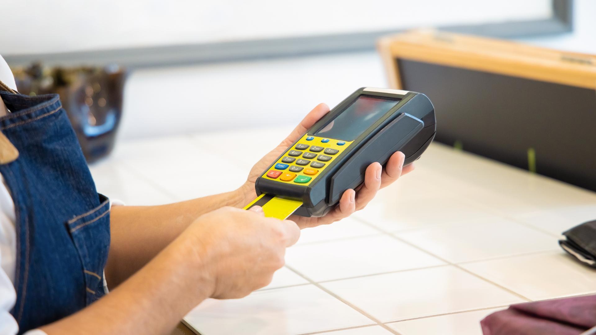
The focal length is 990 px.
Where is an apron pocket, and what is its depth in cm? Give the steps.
Location: (92, 245)
Opposite edges: (90, 303), (99, 194)
Apparent size = √((99 − 90)² + (303 − 194)²) = 109 px
Real size ≈ 8.7 cm
Distance = focal length × real size / apparent size = 990 × 8.7 / 109 = 79.0 cm
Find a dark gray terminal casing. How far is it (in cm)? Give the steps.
Location: (363, 150)
Opposite edges: (258, 193), (430, 102)
Apparent size = √((430 − 258)² + (193 − 102)²) = 195 px
Real size ≈ 17.0 cm
Distance = focal length × real size / apparent size = 990 × 17.0 / 195 = 86.3 cm
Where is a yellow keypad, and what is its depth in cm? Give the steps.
Location: (306, 159)
Opposite edges: (263, 177), (351, 142)
Apparent size = √((351 − 263)² + (177 − 142)²) = 95 px
Real size ≈ 8.3 cm
Distance = focal length × real size / apparent size = 990 × 8.3 / 95 = 86.5 cm
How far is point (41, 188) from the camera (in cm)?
75.6
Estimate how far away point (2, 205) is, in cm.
72.8
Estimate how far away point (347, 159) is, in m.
0.845
